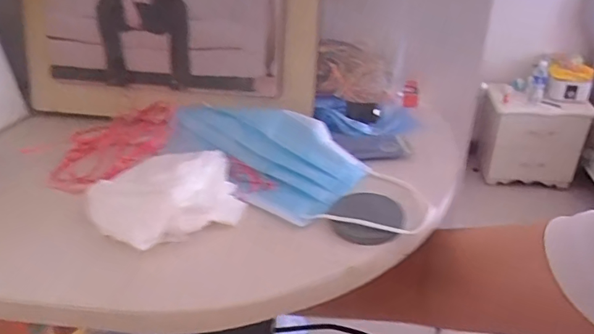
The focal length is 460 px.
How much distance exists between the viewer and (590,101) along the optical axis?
213.4cm

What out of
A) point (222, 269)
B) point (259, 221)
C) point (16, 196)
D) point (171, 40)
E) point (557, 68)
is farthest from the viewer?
point (557, 68)

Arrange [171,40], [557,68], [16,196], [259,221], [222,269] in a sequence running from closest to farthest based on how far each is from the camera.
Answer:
[222,269], [259,221], [16,196], [171,40], [557,68]

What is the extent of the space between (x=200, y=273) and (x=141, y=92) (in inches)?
8.92

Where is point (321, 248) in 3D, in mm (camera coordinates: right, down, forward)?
(15, 49, 276)

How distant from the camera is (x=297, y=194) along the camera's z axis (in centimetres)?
32.0

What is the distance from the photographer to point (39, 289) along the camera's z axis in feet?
0.82

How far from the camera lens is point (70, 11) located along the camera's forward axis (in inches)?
16.45

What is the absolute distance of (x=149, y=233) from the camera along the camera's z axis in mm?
264

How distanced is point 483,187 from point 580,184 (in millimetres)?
449

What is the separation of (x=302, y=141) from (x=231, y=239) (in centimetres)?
9.7

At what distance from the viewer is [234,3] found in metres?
0.38

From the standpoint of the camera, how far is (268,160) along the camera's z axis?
0.34 meters

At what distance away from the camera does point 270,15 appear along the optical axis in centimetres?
37.1

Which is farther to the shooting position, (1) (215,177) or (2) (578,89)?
(2) (578,89)

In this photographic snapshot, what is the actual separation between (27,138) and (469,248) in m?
0.38

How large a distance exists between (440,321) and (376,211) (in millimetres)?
102

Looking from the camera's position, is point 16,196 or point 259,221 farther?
point 16,196

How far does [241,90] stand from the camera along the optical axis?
1.280ft

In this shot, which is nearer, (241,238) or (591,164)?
(241,238)

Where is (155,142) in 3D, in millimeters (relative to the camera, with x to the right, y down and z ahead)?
(-118, -20, 384)

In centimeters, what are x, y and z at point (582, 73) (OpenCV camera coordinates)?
(131.8, -43.5, 212.0)

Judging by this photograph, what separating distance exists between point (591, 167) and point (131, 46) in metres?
2.37
